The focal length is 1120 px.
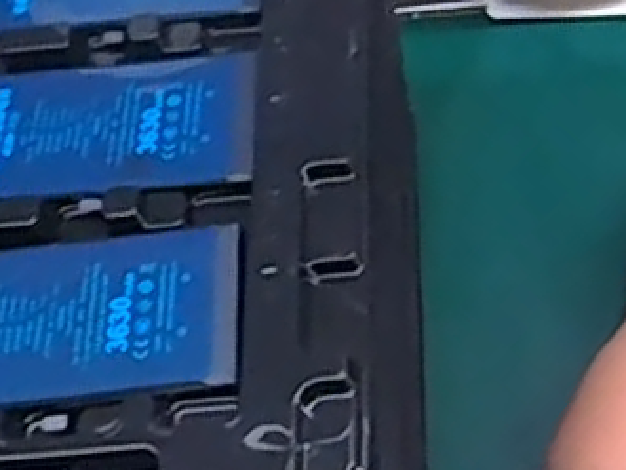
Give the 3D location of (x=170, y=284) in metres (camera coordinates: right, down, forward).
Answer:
(-0.034, 0.012, 0.282)

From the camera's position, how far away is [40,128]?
12.55 inches

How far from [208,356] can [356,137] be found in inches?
2.83

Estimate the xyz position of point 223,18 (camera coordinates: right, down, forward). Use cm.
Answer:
(-2.5, -6.2, 33.0)

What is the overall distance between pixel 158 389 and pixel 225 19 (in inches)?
4.60

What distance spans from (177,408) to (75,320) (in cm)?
3.8

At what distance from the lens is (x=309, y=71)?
1.015 feet

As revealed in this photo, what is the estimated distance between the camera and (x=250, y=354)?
268 millimetres

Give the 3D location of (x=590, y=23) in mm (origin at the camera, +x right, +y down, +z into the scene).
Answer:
(125, -96, 498)

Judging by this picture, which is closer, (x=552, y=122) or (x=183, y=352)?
(x=183, y=352)

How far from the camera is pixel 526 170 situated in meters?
0.461

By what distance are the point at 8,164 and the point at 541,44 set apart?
0.877 ft

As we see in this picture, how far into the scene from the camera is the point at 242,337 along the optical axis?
27.1cm

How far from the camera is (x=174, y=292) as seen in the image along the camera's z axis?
0.281 meters

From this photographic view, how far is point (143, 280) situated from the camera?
285 millimetres

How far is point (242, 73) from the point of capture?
0.315 metres

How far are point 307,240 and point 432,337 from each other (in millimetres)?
151

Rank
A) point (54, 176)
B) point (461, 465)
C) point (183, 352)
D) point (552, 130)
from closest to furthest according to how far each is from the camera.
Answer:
point (183, 352), point (54, 176), point (461, 465), point (552, 130)

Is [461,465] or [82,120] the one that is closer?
[82,120]

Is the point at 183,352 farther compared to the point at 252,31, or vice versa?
the point at 252,31

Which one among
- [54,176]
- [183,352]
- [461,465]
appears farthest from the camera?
[461,465]

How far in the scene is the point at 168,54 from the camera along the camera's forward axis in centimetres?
32.7

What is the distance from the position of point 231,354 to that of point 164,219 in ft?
0.148
